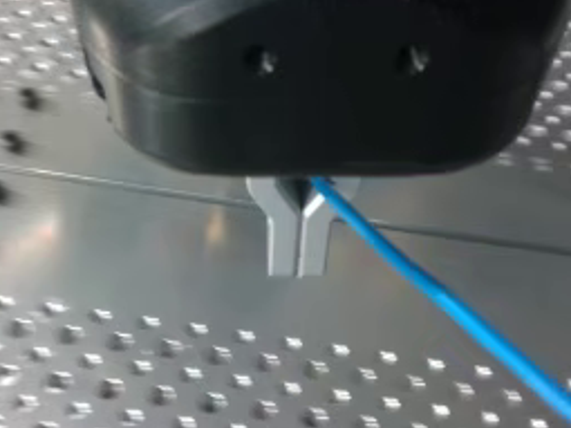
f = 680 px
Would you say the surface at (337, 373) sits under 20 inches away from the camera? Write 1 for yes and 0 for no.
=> 1
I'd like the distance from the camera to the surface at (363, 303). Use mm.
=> 302 millimeters
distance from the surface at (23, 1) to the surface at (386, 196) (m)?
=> 0.233 meters
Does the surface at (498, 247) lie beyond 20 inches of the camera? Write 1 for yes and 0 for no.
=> 0
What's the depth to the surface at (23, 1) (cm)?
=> 38.5 centimeters
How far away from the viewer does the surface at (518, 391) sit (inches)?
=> 11.3 inches
